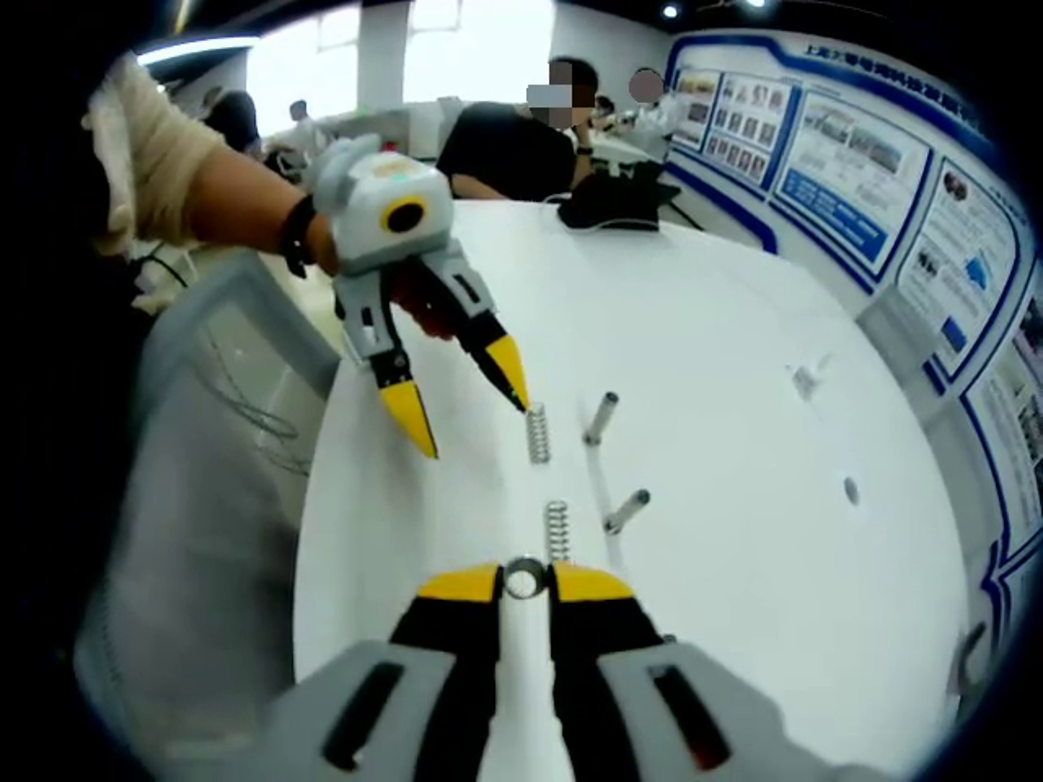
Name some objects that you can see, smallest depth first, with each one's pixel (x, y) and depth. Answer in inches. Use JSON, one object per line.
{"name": "metal rod", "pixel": [639, 499], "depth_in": 7.8}
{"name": "metal spring", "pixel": [558, 543], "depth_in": 9.2}
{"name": "metal rod", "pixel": [594, 434], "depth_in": 11.0}
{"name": "metal spring", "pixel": [536, 424], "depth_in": 11.5}
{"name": "black bag", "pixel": [600, 199], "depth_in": 21.0}

